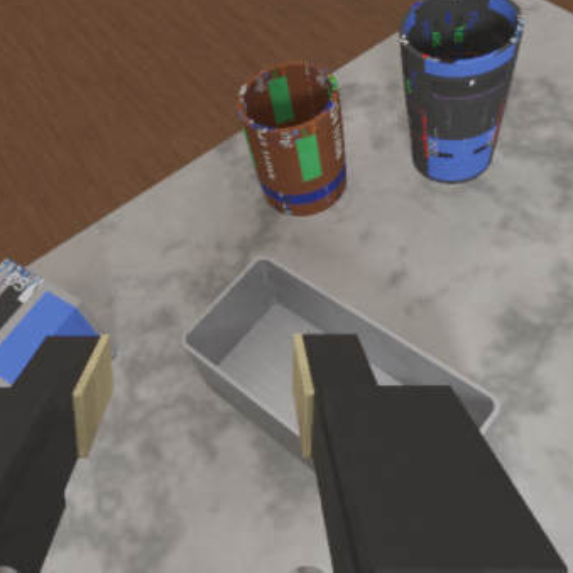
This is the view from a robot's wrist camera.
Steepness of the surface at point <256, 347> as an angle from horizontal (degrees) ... 0°
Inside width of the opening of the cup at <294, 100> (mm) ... 55 millimeters
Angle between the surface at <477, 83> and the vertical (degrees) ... 3°
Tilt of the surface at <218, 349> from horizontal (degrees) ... 89°
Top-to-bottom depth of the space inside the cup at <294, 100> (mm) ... 73 millimeters
